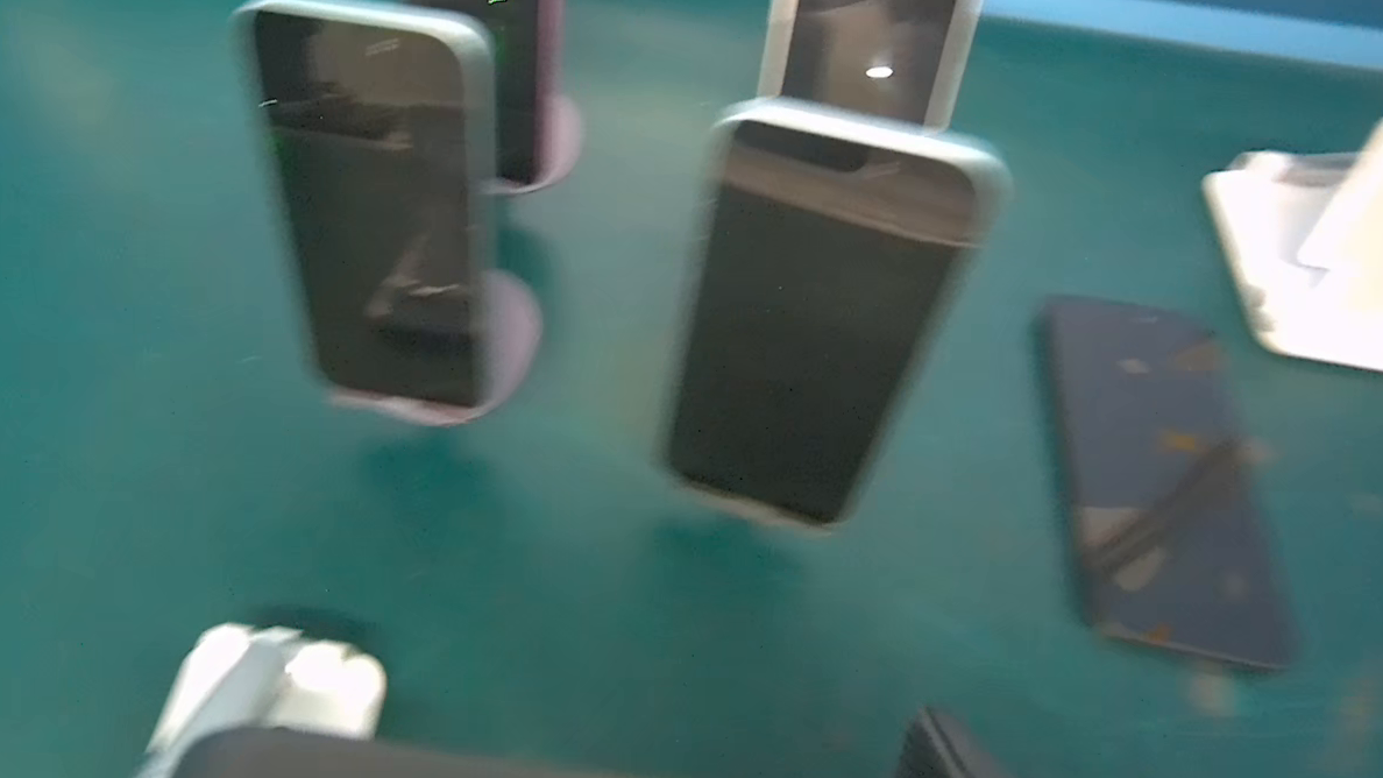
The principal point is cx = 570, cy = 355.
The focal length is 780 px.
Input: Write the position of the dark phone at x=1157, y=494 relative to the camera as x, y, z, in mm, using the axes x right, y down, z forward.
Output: [230, 68, 315]
